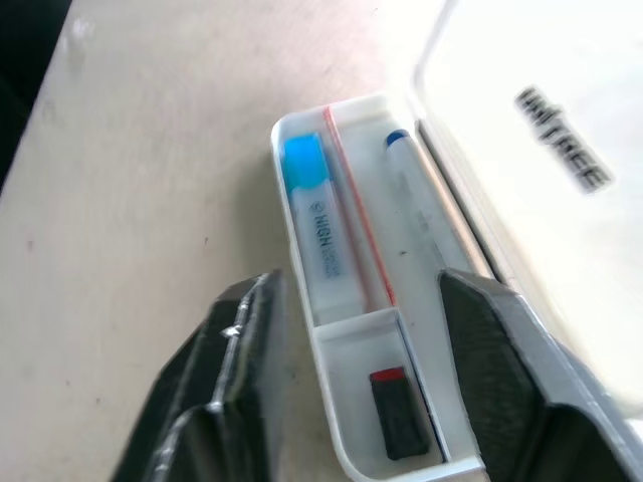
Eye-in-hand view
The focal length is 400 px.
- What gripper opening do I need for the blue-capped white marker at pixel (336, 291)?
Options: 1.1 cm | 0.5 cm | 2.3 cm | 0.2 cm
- 2.3 cm
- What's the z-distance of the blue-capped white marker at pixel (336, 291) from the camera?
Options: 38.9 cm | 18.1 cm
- 18.1 cm
